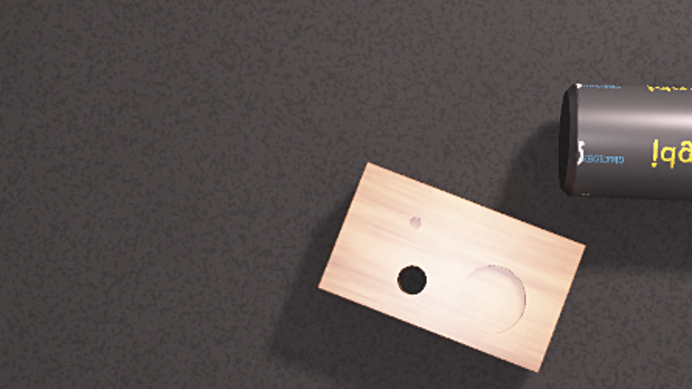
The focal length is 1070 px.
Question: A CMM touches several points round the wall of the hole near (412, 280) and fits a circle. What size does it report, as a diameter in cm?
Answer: 1.7

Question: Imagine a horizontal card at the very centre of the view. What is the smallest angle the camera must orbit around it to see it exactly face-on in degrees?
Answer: 7

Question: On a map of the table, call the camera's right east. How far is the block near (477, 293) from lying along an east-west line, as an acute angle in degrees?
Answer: 22

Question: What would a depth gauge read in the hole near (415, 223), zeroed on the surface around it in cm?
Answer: 0.4

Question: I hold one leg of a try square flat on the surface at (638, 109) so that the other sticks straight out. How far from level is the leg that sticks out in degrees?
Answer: 63

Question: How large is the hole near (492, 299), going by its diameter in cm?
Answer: 3.9

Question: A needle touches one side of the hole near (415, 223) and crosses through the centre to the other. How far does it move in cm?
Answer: 0.7

